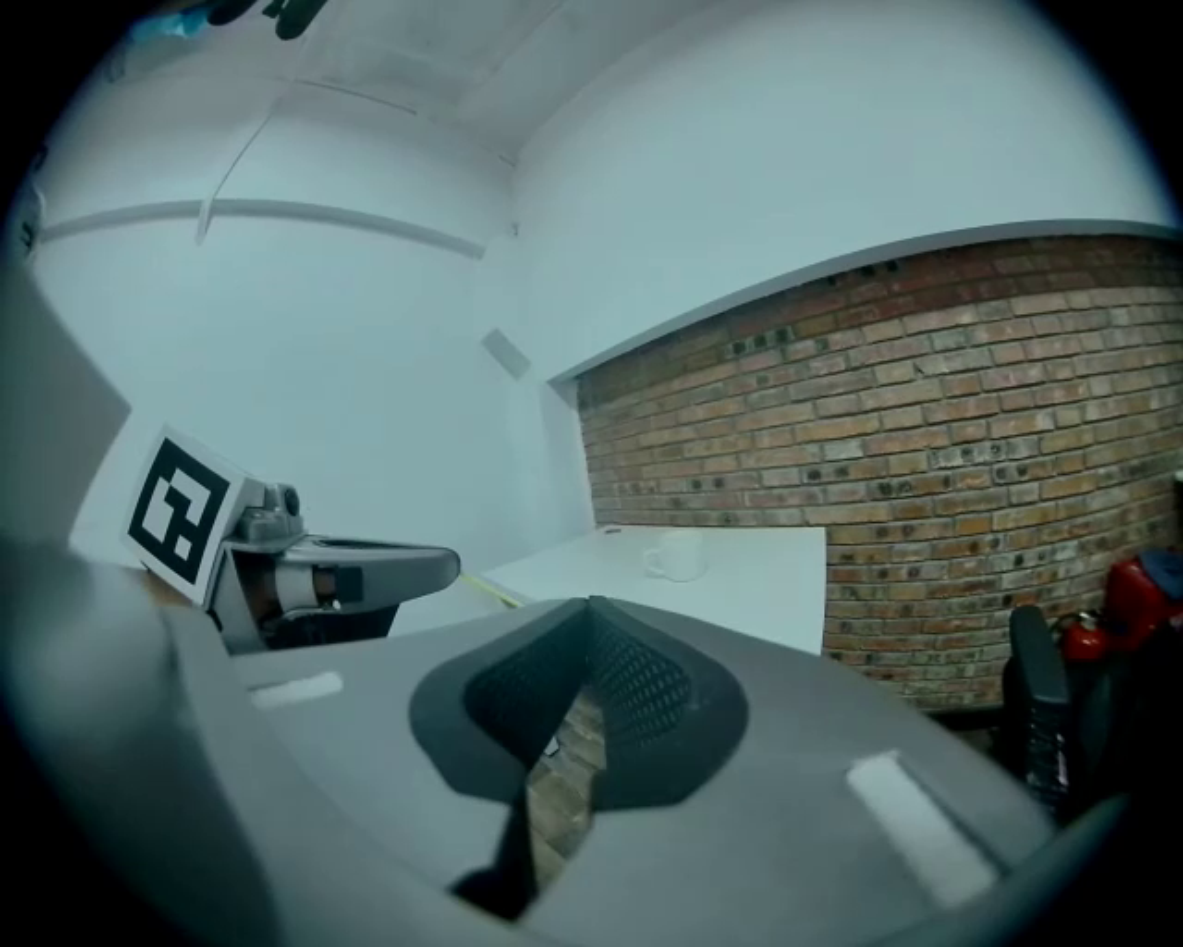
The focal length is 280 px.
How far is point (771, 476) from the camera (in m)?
0.755
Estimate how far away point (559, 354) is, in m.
1.110
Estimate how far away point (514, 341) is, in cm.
111.5
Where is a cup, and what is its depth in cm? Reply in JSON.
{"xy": [679, 557], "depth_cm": 55.2}
